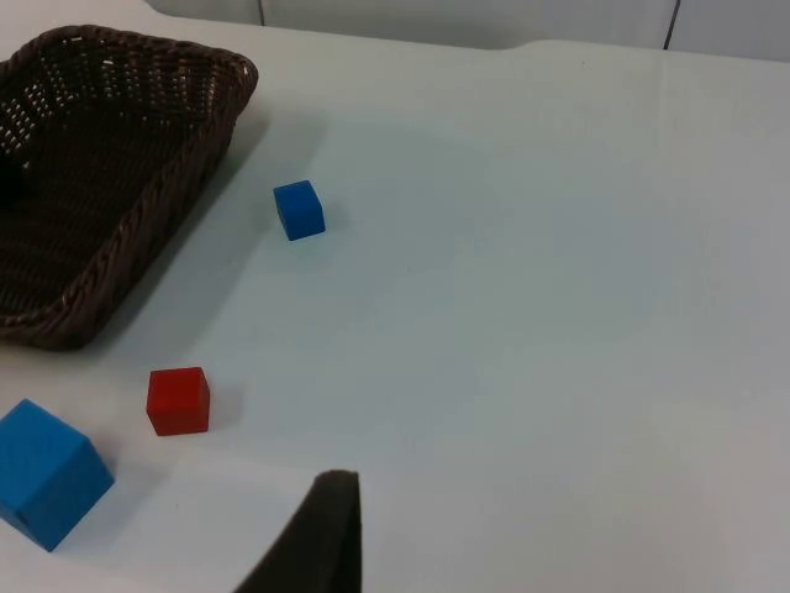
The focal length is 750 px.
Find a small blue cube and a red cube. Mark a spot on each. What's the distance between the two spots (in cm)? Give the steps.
Small blue cube: pixel (300, 209), depth ≈ 53.5 cm
Red cube: pixel (178, 402), depth ≈ 42.8 cm
Difference in the image plane ≈ 13.7 cm
Depth difference = 53.5 - 42.8 = 10.7 cm
Straight-line distance = √(difference in the image plane² + depth difference²) = √(13.7² + 10.7²) = 17.4 cm
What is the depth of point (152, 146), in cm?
61.6
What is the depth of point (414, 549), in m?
0.398
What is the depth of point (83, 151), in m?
0.614
